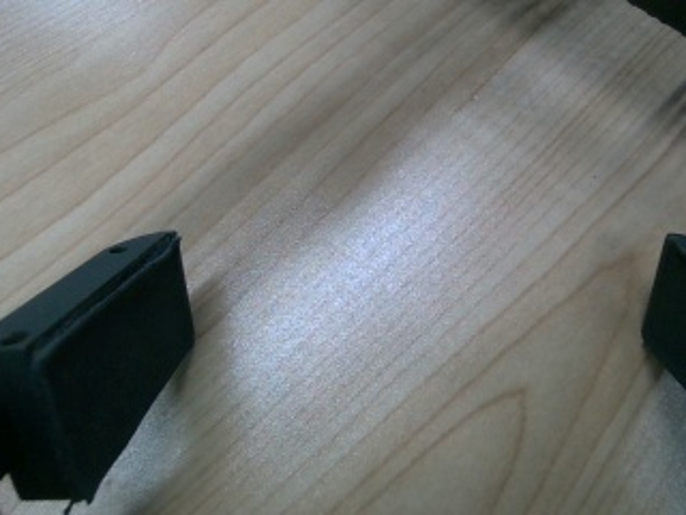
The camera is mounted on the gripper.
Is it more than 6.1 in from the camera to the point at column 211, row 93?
no

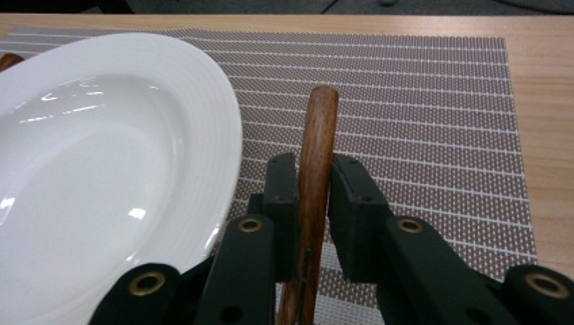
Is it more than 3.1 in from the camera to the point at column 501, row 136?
yes

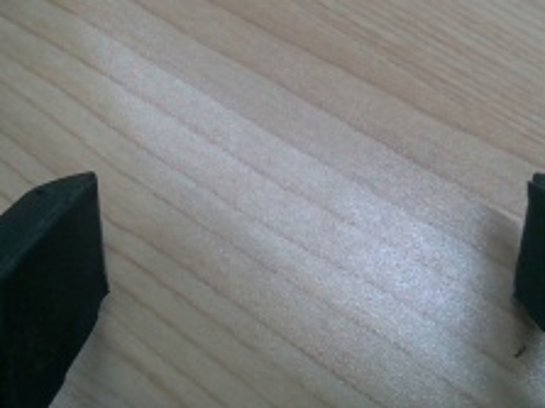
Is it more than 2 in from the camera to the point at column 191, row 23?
yes

